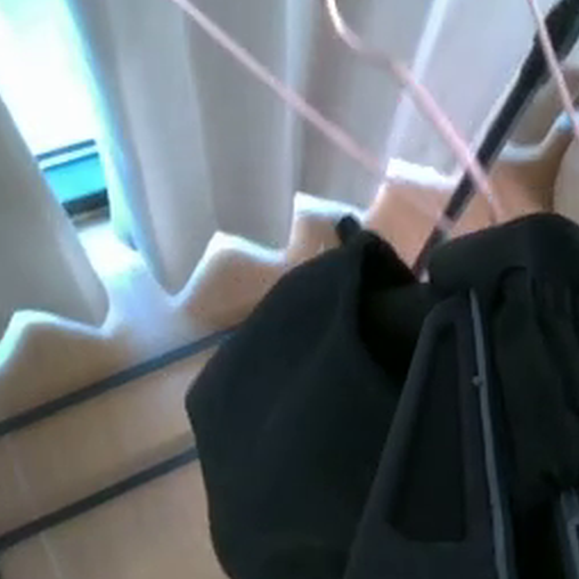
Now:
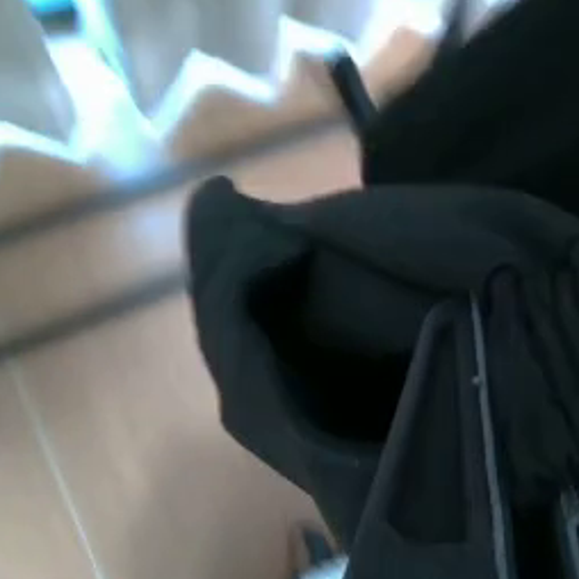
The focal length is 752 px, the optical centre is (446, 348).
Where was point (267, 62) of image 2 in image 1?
[284, 238]
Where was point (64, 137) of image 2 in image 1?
[92, 317]
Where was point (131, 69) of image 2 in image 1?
[153, 249]
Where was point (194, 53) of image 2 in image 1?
[217, 235]
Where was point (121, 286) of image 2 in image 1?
[148, 454]
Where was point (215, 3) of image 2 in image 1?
[233, 184]
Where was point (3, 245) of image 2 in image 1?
[35, 422]
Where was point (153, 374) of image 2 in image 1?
[180, 538]
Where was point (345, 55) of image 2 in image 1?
[351, 220]
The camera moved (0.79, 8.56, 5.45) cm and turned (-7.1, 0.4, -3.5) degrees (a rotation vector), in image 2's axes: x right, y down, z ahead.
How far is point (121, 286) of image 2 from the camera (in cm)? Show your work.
In image 1: (148, 454)
Lens distortion: small
Corrected for the turn = (148, 454) rotated by (7.1, -0.4, 3.5) degrees = (141, 342)
Disparity in y = 342 − 286 = 56 px
Pixels from centre = 342 − 348 = -6 px
Depth = (focal length × move down − pixels from centre × move ahead) / disparity = (752 × 8.56 − (-6) × 5.45) / 56 = (6437.12 − (-32.7)) / 56 = 6469.82 / 56 = 115.5 cm
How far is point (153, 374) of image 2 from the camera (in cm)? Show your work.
In image 1: (180, 538)
Lens distortion: small
Corrected for the turn = (180, 538) rotated by (7.1, -0.4, 3.5) degrees = (172, 426)
Disparity in y = 426 − 374 = 52 px
Pixels from centre = 426 − 348 = 78 px
Depth = (focal length × move down − pixels from centre × move ahead) / disparity = (752 × 8.56 − 78 × 5.45) / 52 = (6437.12 − 425.1) / 52 = 6012.02 / 52 = 115.6 cm
